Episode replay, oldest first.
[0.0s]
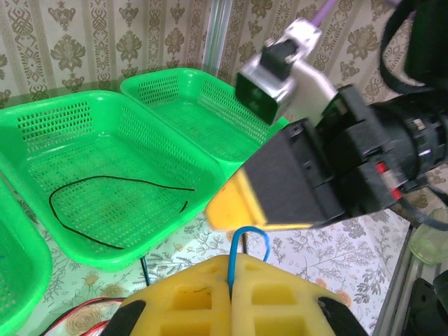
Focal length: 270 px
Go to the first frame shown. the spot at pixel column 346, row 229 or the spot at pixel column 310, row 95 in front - The spot at pixel column 310, row 95.
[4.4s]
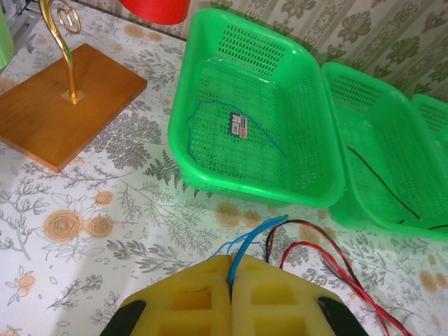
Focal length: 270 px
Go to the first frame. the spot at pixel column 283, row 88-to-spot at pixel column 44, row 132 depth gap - 0.342m.
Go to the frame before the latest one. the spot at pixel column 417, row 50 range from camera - 0.157m.
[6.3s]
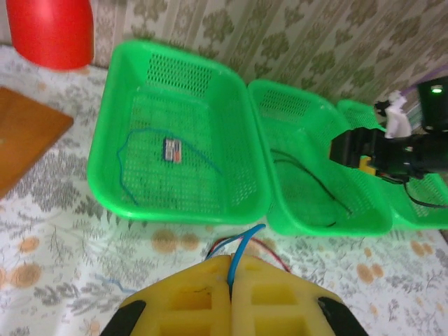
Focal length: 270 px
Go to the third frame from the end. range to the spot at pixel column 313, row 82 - 0.175m.
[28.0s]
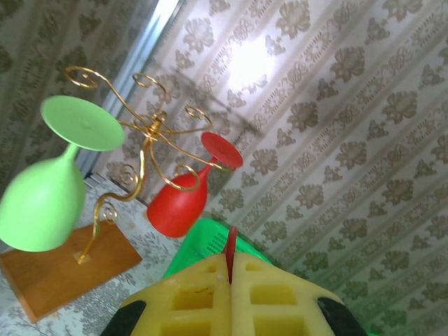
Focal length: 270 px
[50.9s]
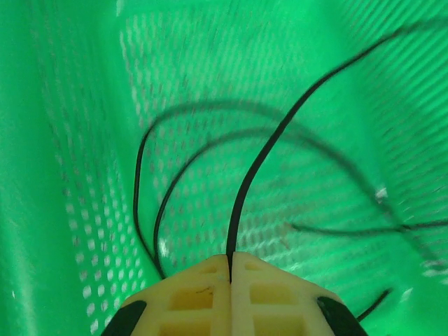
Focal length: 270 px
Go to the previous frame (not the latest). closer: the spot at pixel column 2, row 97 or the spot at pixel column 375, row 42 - The spot at pixel column 2, row 97.
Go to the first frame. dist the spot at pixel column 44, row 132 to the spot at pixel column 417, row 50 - 0.593m.
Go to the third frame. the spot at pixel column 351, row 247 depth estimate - 0.571m.
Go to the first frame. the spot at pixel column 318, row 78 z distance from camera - 0.173m.
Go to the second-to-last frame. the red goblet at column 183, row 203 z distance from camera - 0.417m.
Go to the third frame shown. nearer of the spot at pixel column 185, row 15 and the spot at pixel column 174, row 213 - The spot at pixel column 174, row 213.
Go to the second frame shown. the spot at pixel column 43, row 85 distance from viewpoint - 0.383m.
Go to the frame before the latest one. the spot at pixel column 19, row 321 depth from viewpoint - 0.388m.
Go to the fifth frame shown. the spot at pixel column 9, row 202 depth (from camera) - 0.098m.
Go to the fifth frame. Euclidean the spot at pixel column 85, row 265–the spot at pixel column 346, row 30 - 0.255m.
